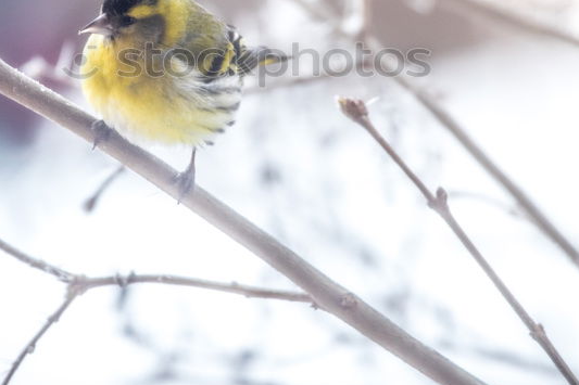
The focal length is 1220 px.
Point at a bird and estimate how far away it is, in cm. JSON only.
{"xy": [165, 69], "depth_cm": 51.9}
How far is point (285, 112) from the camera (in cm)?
56.2
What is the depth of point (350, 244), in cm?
51.1
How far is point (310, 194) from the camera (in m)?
0.529
